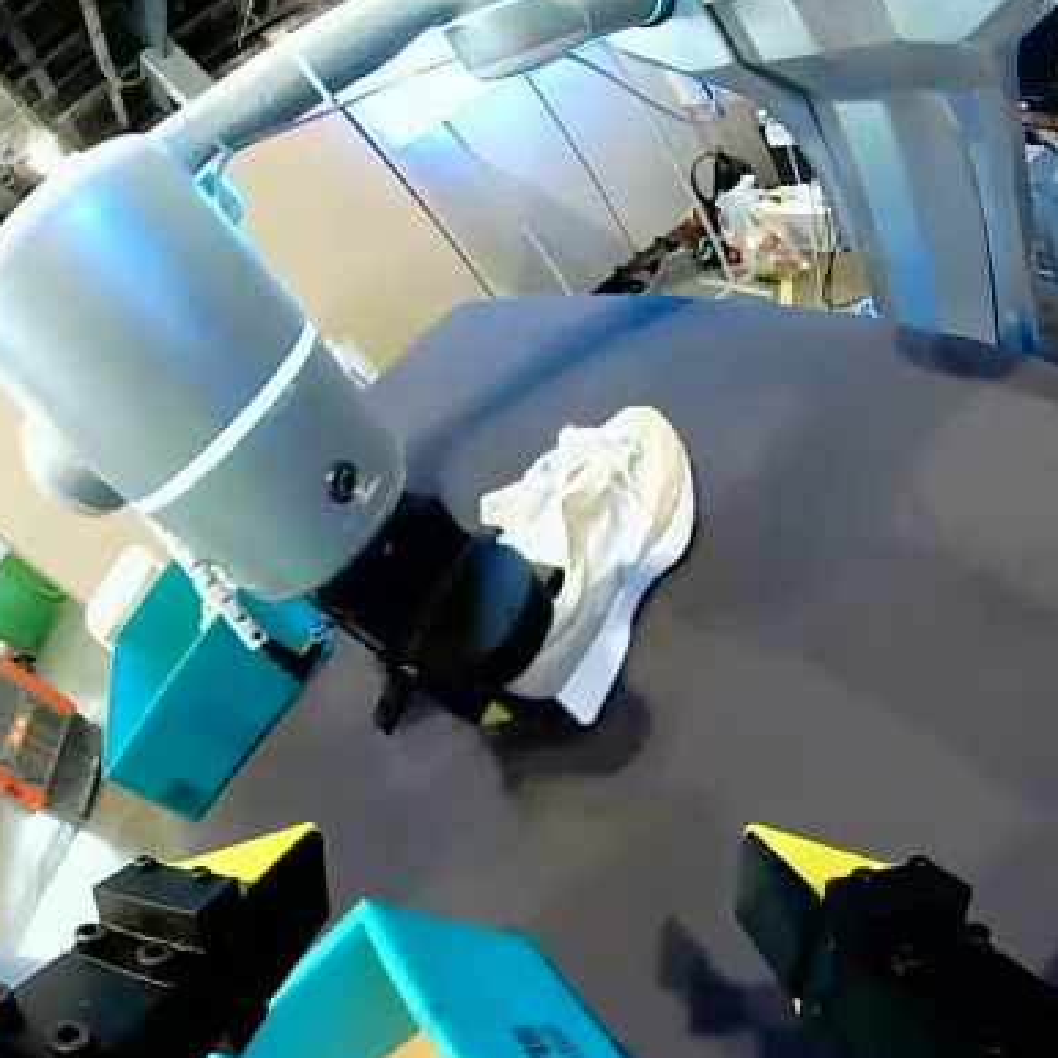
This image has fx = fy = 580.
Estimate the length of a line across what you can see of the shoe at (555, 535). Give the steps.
Physical size ~ 13.5 cm
Edges: (487, 499), (648, 586)
Size in pixels = sqrt((648 - 487)**2 + (586 - 499)**2) = 183 px
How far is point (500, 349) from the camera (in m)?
0.880
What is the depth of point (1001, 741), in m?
0.245
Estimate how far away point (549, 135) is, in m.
1.909
